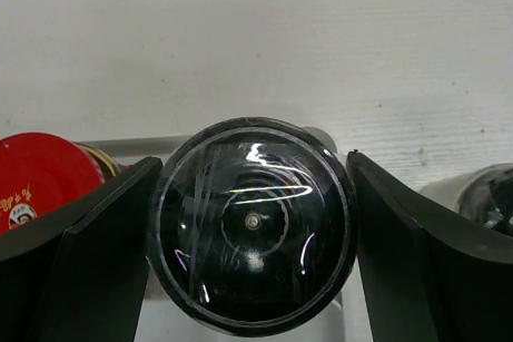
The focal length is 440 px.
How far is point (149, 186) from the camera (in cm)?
13.1
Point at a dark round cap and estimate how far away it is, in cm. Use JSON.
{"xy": [253, 209], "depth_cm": 12.6}
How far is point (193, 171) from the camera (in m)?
0.129
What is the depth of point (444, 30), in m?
0.315
